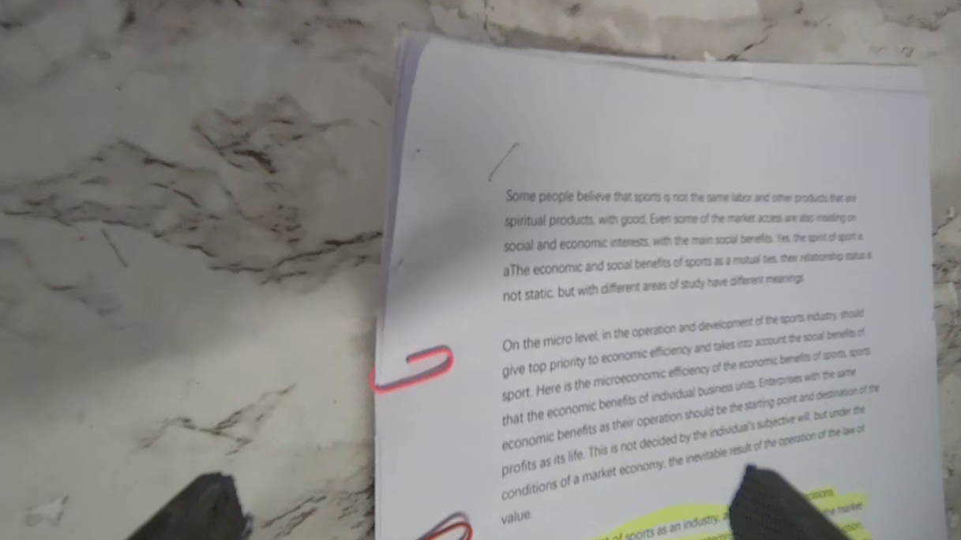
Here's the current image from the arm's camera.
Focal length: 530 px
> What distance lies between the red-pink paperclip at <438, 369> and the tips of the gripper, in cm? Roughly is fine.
5 cm
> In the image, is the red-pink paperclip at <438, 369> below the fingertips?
no
